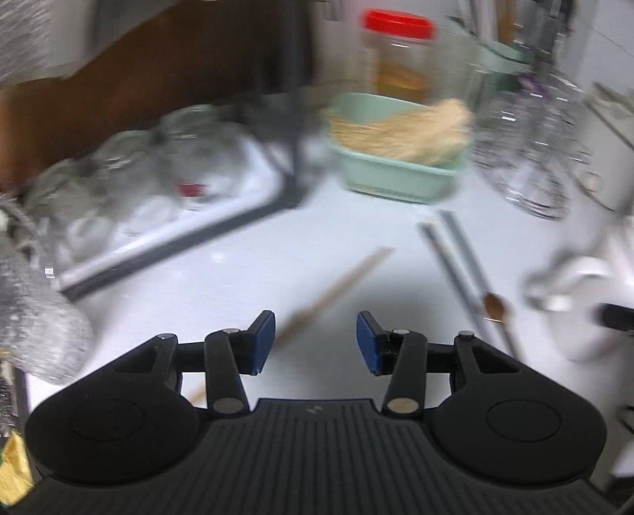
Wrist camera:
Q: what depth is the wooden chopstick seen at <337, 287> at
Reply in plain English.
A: Estimated at 231 mm.
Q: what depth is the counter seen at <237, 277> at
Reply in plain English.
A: Estimated at 233 mm.
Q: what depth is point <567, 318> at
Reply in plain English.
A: Estimated at 212 mm.
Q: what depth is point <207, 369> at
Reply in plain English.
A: Estimated at 75 mm.
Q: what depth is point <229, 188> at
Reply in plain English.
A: Estimated at 271 mm.
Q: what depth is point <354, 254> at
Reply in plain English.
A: Estimated at 251 mm.
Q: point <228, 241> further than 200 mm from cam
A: yes
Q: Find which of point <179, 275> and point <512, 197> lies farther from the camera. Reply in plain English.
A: I think point <512, 197>.
